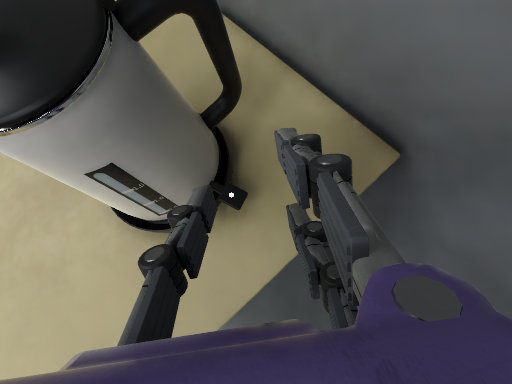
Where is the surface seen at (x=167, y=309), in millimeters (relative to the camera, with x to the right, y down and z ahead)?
(-33, 44, 88)

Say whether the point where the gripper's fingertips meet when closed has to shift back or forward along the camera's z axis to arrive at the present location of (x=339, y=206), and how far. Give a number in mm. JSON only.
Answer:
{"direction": "back", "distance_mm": 89}

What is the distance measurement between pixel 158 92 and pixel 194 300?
0.240m

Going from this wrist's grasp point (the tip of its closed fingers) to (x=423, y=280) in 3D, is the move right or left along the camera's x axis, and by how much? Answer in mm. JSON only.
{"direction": "right", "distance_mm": 29}

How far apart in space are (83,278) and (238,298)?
0.698ft

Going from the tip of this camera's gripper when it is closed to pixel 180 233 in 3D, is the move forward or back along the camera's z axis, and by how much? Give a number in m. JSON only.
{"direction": "back", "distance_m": 0.032}

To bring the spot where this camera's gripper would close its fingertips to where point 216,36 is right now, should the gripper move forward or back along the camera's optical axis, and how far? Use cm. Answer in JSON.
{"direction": "forward", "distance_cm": 5.4}

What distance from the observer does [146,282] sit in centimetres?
8.7

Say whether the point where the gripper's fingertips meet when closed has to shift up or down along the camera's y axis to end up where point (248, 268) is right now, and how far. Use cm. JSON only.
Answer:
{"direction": "down", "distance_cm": 8.9}

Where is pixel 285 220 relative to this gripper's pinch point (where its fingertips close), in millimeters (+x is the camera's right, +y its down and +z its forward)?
(44, 30, 163)

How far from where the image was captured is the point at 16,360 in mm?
299

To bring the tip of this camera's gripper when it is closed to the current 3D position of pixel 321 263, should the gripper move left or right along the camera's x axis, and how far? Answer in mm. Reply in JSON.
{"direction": "right", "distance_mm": 37}

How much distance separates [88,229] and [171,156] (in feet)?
0.721

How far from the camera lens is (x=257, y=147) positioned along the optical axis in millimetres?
342

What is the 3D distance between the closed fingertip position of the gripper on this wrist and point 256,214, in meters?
0.171

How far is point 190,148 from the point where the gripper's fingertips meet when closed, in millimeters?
120

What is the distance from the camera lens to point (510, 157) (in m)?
0.223

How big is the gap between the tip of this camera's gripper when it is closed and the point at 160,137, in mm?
102

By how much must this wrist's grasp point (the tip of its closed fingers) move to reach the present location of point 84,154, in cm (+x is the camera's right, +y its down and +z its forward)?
(-11.0, -3.3, 1.2)

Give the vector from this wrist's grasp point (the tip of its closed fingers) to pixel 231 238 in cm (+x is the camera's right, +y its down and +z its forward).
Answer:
(-2.7, 5.3, 16.4)
